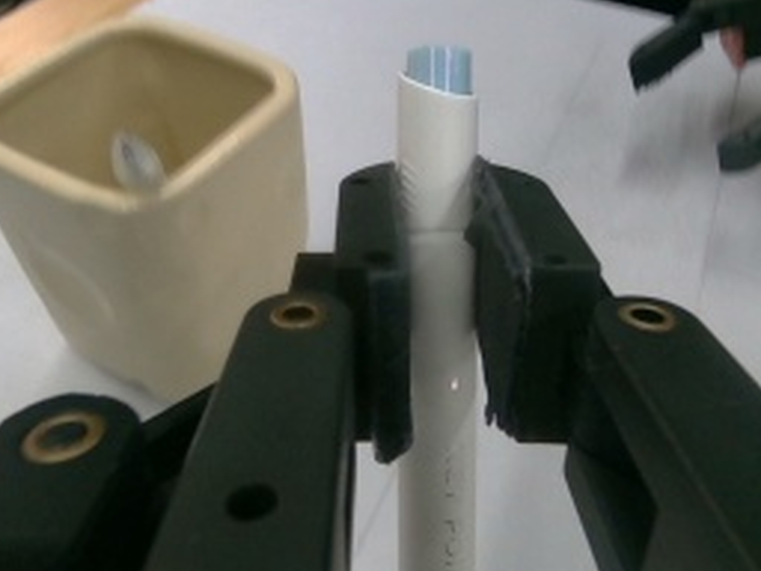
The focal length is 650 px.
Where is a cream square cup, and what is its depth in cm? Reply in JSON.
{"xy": [150, 266], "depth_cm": 17.7}
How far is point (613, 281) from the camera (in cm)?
30.0
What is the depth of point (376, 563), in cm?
21.2
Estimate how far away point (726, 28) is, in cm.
32.2
